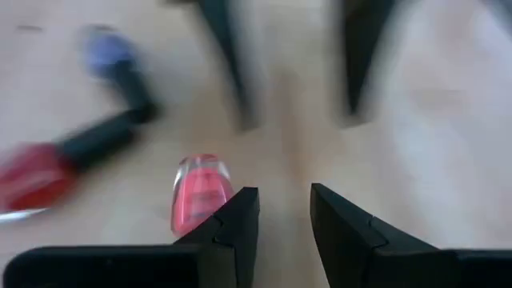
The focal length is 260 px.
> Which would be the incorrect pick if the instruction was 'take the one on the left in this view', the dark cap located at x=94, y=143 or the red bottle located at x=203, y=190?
the red bottle
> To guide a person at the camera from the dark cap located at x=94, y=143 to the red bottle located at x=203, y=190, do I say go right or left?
right
